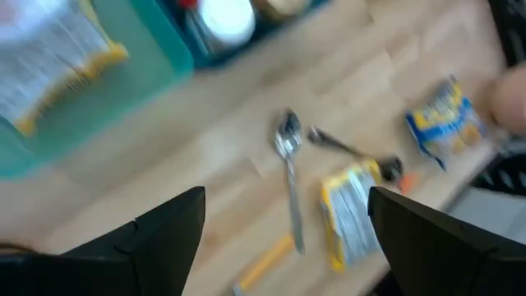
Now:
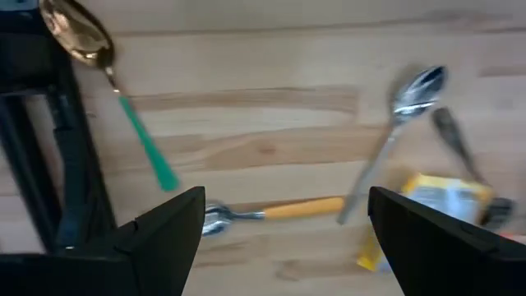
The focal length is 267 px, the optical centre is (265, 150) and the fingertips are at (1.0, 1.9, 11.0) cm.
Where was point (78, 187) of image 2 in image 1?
out of view
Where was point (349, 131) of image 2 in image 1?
[260, 183]
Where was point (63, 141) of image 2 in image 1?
out of view
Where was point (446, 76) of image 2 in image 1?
[295, 115]
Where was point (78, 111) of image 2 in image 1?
out of view
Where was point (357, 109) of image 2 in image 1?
[255, 168]
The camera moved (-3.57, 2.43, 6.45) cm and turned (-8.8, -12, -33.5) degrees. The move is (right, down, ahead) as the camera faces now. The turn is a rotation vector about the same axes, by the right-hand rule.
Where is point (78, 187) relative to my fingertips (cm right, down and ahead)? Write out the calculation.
Match in image 1: out of view, so can't triangulate
Depth by eye ~ 25.9 cm
Right of the camera ~ -18.3 cm
Down from the camera ~ 3.6 cm
Offset = (right, down, depth) - fingertips = (-18.3, 3.6, 25.9) - (1.0, 1.9, 11.0) = (-19.3, 1.7, 14.9) cm
Is that point where the fingertips would close? no
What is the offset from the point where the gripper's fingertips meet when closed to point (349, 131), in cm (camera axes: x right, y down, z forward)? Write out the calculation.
Match in image 1: (260, 183)
Lens distortion: small
Corrected for the turn = (260, 183) rotated by (8.8, 12, 33.5) degrees = (307, 152)
Shift in x = 307 - 349 = -42 px
Pixels from centre = 307 - 265 = 42 px
Depth = (focal length * move right - pixels from centre * move ahead) / shift = (267 * (-3.57) - 42 * 6.45) / (-42) = (-953.19 - 270.9) / (-42) = -1224.09 / (-42) = 29.1 cm
Right of the camera = (x - centre x) * depth / focal length = (349 - 265) * 29.1 / 267 = 9.2 cm
Down from the camera = (y - centre y) * depth / focal length = (131 - 150) * 29.1 / 267 = -2.1 cm
Offset = (right, down, depth) - fingertips = (9.2, -2.1, 29.1) - (1.0, 1.9, 11.0) = (8.2, -4.0, 18.1) cm
Is that point where the fingertips would close? no
